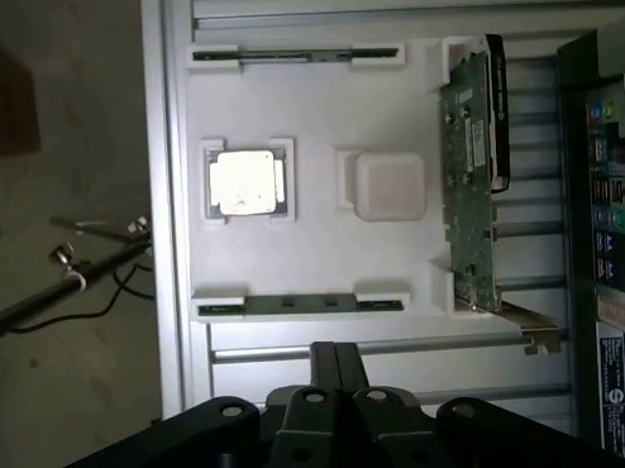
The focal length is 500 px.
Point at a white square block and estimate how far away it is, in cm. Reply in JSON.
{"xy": [387, 184], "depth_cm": 20.6}
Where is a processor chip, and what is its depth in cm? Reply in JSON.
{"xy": [246, 181], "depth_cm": 33.4}
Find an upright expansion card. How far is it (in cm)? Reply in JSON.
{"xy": [472, 178], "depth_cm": 29.5}
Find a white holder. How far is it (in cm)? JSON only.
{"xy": [311, 115], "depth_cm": 34.8}
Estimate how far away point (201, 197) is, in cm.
33.8
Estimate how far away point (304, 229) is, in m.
0.348
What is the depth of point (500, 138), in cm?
27.8
